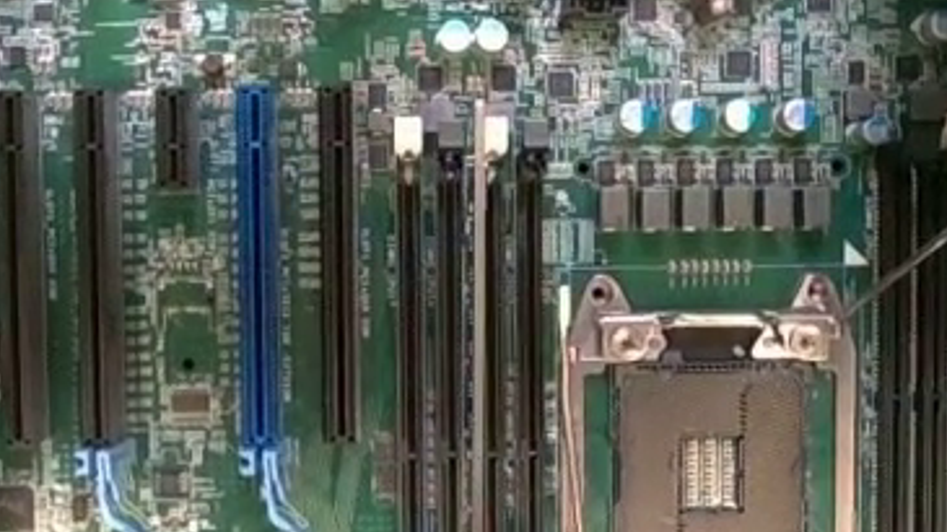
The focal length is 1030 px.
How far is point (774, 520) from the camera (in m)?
0.264
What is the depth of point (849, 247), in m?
0.262
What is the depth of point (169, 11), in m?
0.259
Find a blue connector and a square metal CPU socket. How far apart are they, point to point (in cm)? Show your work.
Blue connector: at (252, 105), depth ≈ 25.2 cm
Square metal CPU socket: at (714, 434), depth ≈ 26.3 cm
Offset in the image plane ≈ 14.4 cm
Depth offset = 26.3 - 25.2 = 1.1 cm
Straight-line distance = √(offset in the image plane² + depth offset²) = √(14.4² + 1.1²) = 14.4 cm
